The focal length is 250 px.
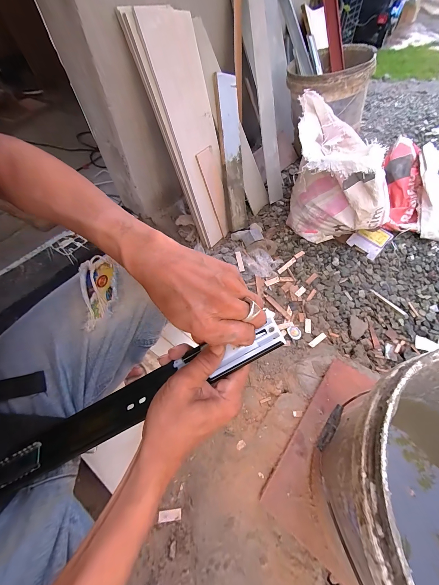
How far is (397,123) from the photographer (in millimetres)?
1057

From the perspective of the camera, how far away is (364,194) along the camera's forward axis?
2.015 ft

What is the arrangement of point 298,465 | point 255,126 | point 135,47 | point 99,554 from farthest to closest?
point 255,126
point 135,47
point 298,465
point 99,554

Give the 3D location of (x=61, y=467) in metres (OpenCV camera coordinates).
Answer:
(-0.173, 0.191, 0.315)

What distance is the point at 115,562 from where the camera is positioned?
8.20 inches

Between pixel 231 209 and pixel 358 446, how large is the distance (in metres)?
0.76

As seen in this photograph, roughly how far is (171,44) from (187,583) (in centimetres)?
108.9

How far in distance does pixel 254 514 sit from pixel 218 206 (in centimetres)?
80.7

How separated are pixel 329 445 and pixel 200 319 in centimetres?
33.8

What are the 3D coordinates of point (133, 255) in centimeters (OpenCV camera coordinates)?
(-7.8, -3.6, 24.0)

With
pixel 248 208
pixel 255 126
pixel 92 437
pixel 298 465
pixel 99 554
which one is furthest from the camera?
pixel 255 126

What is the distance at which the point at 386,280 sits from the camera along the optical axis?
2.518ft

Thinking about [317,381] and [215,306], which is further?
[317,381]

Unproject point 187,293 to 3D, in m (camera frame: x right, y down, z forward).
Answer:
(-0.027, -0.001, 0.224)

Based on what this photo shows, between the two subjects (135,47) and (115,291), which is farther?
(135,47)

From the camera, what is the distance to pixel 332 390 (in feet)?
1.83

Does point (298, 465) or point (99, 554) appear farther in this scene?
point (298, 465)

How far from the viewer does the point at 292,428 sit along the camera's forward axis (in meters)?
0.54

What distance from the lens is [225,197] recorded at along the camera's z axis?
85.2cm

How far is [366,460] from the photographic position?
0.24m

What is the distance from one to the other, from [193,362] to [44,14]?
819mm

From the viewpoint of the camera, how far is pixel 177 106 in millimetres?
689

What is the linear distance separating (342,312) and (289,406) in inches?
13.36
